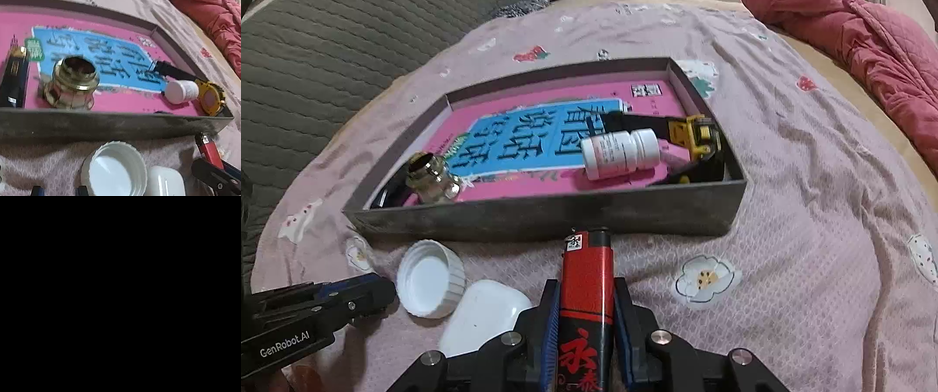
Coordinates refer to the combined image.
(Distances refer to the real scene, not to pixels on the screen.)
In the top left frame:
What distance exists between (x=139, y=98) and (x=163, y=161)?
6.8 centimetres

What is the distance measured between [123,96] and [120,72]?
41mm

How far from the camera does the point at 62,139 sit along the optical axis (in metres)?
0.135

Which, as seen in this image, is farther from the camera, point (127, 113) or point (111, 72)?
point (111, 72)

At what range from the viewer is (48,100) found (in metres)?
0.152

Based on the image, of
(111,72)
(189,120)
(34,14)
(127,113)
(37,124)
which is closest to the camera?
(37,124)

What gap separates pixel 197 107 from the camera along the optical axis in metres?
0.269

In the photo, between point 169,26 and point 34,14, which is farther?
point 169,26

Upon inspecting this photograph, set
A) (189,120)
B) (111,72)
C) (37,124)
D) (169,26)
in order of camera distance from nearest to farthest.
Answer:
(37,124) < (189,120) < (111,72) < (169,26)

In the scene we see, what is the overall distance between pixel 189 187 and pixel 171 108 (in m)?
0.090

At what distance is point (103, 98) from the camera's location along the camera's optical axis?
0.187 m

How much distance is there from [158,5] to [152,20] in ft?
0.699

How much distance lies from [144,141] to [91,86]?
0.241 ft

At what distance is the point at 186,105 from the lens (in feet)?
0.837

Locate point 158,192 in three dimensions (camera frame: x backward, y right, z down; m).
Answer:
(-0.146, 0.034, 0.072)

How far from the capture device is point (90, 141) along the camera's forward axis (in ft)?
0.491

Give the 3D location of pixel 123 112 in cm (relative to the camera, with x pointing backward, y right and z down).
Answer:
(-13.7, 0.2, 1.0)

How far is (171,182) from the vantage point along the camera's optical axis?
15.6 cm

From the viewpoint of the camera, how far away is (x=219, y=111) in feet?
0.759

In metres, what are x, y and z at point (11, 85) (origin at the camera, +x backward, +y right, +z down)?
(-0.121, -0.072, -0.011)

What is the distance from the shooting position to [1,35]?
0.195 m

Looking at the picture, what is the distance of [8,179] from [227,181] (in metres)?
0.174

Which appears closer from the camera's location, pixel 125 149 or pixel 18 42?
pixel 125 149
